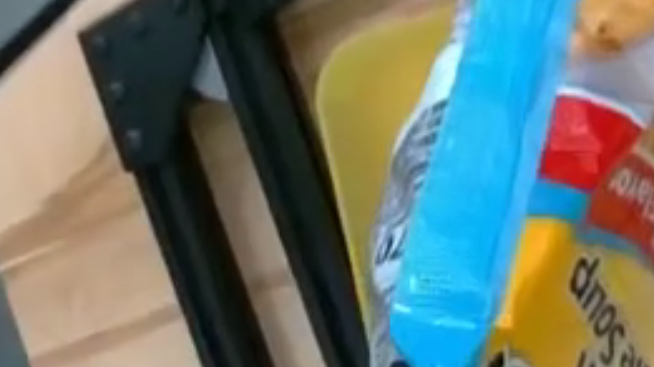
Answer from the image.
Question: How far is the spot at pixel [147, 182] from me, looking through this camera? Tell me briefly.
Answer: About 32.9 centimetres from the camera.

Question: Say how far the spot at pixel [147, 182] is from the spot at pixel [174, 144]. Tell me briefly.
Answer: approx 1.9 centimetres

Question: What depth would a depth sensor at the camera report for the spot at pixel [174, 144]? Tell me briefly.
Answer: Maybe 32.6 centimetres.

Question: Does the camera see the spot at pixel [235, 365] from a shorter distance than the spot at pixel [46, 242]? Return a boolean.
Answer: True

Question: Depth comparison between the spot at pixel [54, 64] and the spot at pixel [290, 240]: which is farther? Answer in a sentence.
Answer: It would be the spot at pixel [54, 64].

